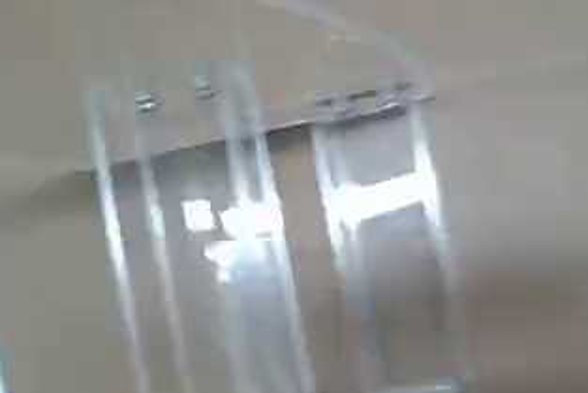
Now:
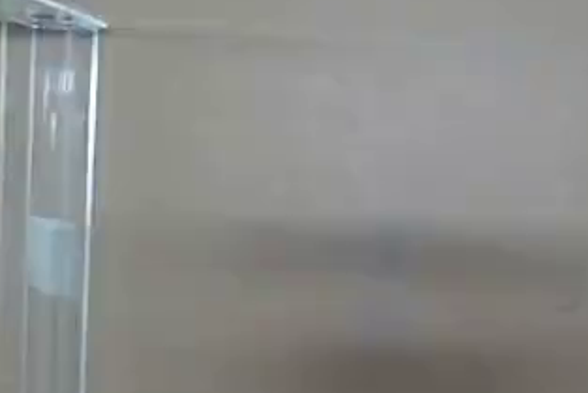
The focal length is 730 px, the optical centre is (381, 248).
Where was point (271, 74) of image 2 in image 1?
out of view
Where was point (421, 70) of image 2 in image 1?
out of view
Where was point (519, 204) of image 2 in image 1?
out of view
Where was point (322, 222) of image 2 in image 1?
out of view
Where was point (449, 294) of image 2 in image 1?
out of view
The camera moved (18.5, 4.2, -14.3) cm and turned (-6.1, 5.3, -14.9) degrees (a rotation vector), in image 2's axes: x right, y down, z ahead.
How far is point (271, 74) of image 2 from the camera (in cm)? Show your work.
Match in image 1: out of view, so can't triangulate
Depth by eye ≈ 45.3 cm
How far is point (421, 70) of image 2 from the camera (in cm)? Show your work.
Match in image 1: out of view, so can't triangulate
Depth by eye ≈ 45.0 cm
